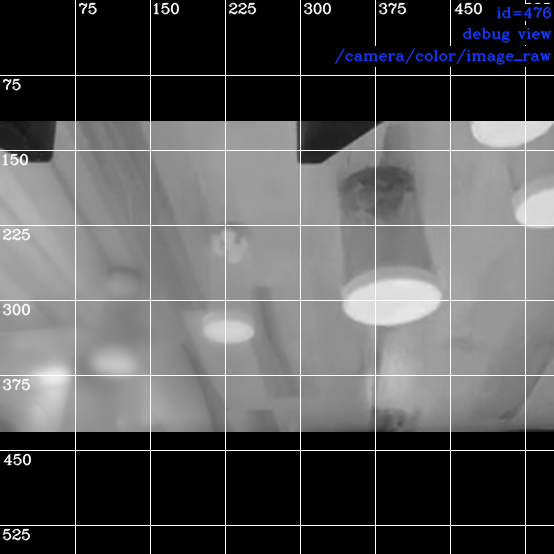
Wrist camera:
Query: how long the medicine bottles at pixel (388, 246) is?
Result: 7.8 centimeters
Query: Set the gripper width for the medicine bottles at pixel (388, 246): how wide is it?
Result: 4.0 centimeters
